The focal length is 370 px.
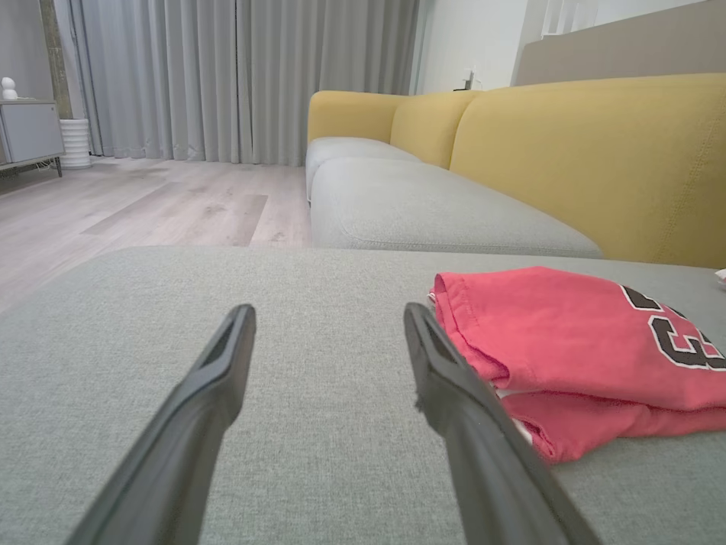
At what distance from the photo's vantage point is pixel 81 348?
25.6 centimetres

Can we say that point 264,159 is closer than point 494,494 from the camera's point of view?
No

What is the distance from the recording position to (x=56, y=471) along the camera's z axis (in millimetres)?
170

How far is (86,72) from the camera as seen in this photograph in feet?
10.222

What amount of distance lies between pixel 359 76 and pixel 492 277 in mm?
3705

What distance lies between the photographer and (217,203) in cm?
211.9

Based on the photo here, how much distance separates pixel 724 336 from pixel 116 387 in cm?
51.1

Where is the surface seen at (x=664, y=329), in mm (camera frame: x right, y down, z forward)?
(223, 42, 287)

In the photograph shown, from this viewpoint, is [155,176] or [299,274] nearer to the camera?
[299,274]

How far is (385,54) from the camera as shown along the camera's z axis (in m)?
3.503

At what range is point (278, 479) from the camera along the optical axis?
0.184 meters

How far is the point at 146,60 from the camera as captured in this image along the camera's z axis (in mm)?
3174

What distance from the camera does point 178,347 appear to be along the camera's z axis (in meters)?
0.264

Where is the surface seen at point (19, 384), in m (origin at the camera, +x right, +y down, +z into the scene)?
(-0.228, 0.074, 0.218)

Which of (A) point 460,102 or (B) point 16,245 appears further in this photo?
(A) point 460,102

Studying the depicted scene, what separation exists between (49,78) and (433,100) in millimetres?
2872

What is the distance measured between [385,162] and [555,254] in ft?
2.794

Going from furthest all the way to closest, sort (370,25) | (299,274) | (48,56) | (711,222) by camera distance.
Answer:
(370,25) > (48,56) > (711,222) > (299,274)

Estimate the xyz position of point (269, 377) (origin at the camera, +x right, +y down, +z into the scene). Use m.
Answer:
(-0.064, 0.071, 0.245)

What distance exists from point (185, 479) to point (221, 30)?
13.086 feet

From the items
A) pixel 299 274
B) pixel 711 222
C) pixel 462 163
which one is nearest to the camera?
pixel 299 274

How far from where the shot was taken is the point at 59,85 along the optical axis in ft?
8.475

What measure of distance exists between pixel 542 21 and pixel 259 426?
2140mm
